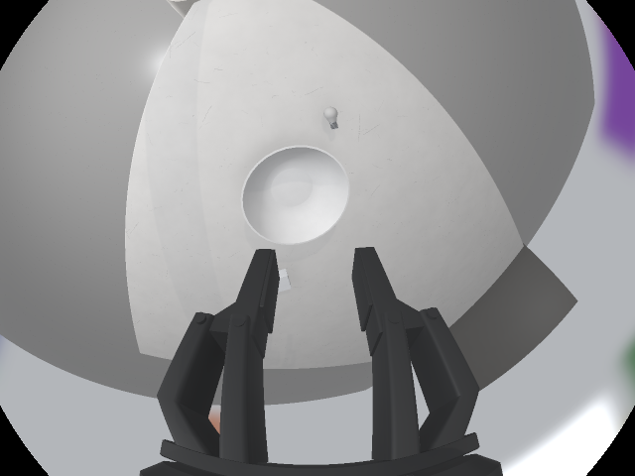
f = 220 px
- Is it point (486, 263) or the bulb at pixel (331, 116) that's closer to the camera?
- the bulb at pixel (331, 116)
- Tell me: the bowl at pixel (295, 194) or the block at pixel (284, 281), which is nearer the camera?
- the bowl
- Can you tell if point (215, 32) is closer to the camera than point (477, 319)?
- yep
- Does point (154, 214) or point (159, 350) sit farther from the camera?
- point (159, 350)
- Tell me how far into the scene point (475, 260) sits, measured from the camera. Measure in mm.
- 771 mm
